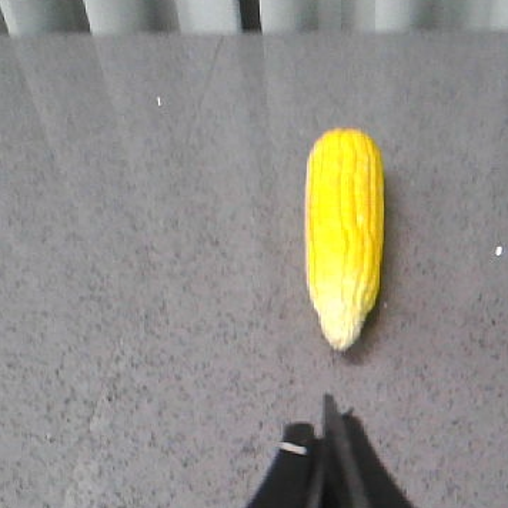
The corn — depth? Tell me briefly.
Its depth is about 43.3 cm.

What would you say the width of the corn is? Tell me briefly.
Roughly 4.5 cm.

